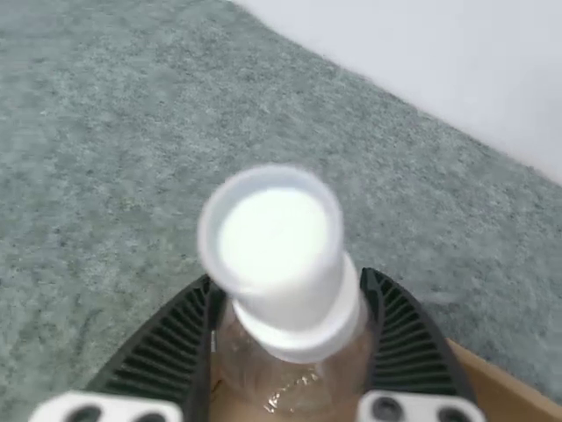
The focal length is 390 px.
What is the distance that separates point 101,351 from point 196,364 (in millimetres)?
108

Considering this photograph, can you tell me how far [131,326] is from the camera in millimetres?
187

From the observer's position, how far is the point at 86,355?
0.589 ft

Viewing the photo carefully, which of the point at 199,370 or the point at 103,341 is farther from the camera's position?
the point at 103,341

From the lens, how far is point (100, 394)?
80 millimetres

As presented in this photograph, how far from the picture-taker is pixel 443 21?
0.245 meters

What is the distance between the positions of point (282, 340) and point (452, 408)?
38mm

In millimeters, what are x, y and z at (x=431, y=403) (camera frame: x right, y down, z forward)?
(29, 39, 82)

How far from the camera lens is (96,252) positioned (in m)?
0.203

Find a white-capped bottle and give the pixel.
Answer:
(281, 255)

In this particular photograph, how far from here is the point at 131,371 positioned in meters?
0.087

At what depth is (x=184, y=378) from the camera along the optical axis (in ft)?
0.300

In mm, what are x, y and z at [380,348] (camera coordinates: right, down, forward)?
(22, 33, 97)

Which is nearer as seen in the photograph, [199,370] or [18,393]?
[199,370]

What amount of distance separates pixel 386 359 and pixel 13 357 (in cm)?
16.8

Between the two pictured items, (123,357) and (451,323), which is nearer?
(123,357)

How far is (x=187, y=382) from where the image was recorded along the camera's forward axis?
90 mm

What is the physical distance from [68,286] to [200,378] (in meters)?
0.133
